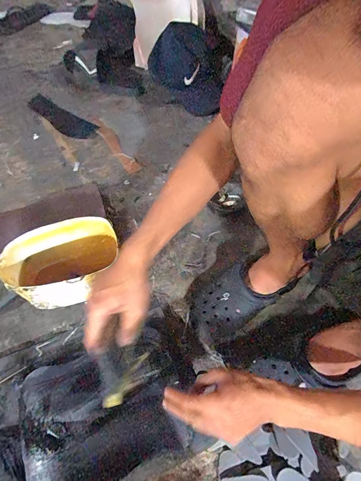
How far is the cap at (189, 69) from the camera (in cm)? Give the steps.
Endpoints: (191, 23), (191, 114)
Actual size ≈ 27.0 cm
Size in the image = 114 − 23 = 91 px
Focal length ≈ 290 px
Depth = focal length × actual size / size in the image = 290 × 27.0 / 91 = 86.0 cm
